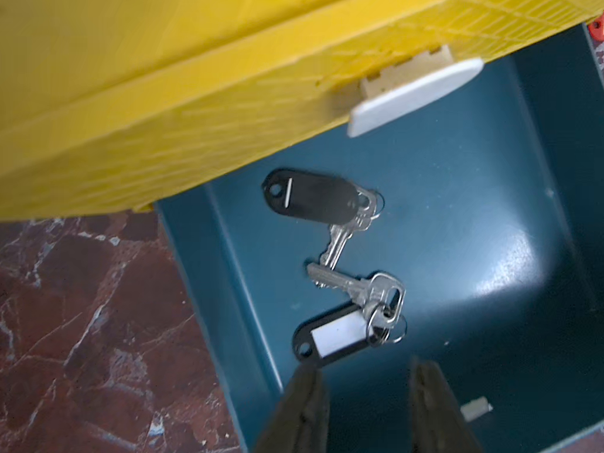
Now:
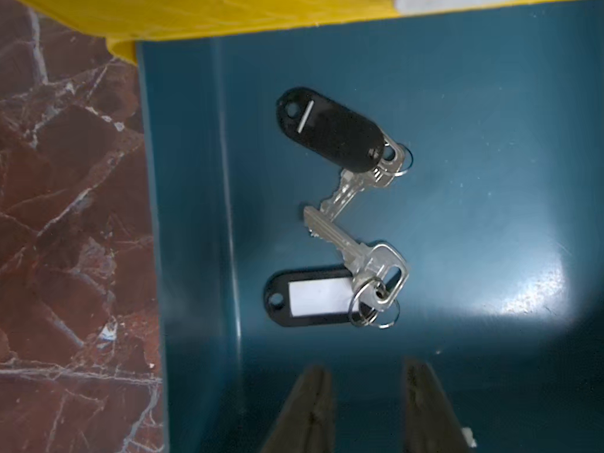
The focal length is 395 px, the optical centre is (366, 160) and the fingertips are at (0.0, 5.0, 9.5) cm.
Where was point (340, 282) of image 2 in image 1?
[352, 316]
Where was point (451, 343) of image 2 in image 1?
[454, 332]
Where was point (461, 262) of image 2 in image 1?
[444, 265]
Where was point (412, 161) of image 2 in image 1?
[384, 201]
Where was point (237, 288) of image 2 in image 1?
[269, 349]
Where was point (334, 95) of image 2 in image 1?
[305, 166]
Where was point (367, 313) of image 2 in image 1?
[381, 334]
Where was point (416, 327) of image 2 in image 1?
[423, 330]
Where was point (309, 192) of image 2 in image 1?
[308, 252]
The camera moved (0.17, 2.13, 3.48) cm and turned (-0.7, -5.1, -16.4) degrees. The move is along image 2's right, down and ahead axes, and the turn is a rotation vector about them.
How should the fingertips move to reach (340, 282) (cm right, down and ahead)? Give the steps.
Match in image 1: (352, 316)
Lens distortion: small, but non-square pixels can throw off triangulation
Estimated depth ≈ 17.1 cm
Right of the camera ≈ -1.1 cm
Down from the camera ≈ 4.9 cm
From the fingertips = (right, down, depth) − fingertips = (-1.1, 4.9, 17.1) − (0.0, 5.0, 9.5) = (-1.1, -0.1, 7.6) cm
Between the fingers? no
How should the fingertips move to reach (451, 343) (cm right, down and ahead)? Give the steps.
Match in image 1: (454, 332)
Lens distortion: small, but non-square pixels can throw off triangulation
Estimated depth ≈ 17.6 cm
Right of the camera ≈ 3.8 cm
Down from the camera ≈ 7.6 cm
From the fingertips = (right, down, depth) − fingertips = (3.8, 7.6, 17.6) − (0.0, 5.0, 9.5) = (3.8, 2.6, 8.1) cm
Between the fingers? no
